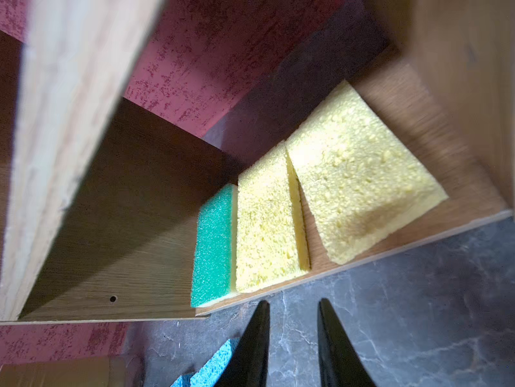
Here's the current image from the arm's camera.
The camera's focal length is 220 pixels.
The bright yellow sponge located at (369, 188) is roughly 7.4 cm across.
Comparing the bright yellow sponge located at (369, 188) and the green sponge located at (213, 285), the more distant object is the green sponge.
